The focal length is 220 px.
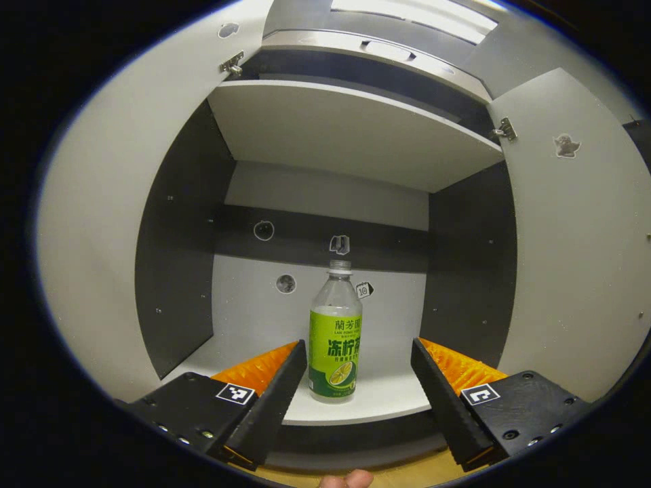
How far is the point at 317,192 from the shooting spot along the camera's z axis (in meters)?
0.44

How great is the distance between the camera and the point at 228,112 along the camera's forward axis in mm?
246

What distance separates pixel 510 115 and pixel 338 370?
1.675 ft

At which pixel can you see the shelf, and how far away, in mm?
[376, 400], 212 mm

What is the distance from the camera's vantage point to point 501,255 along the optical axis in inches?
10.01

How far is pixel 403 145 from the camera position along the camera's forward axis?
1.007 feet

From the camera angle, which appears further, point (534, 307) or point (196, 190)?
point (196, 190)

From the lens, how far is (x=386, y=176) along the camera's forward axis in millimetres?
433

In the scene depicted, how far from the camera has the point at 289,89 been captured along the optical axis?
20.7cm

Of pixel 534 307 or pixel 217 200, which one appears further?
pixel 217 200

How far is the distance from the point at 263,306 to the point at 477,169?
509 mm

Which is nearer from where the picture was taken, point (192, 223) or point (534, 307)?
point (534, 307)

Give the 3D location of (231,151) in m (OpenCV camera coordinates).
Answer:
(-0.193, -0.201, 0.367)

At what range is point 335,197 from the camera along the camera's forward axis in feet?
1.46

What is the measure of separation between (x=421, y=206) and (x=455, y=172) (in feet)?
0.46

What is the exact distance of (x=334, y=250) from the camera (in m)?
0.43

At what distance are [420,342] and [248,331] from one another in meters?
0.38

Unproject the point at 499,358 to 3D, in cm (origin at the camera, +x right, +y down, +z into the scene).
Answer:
(24.7, 19.9, 20.4)
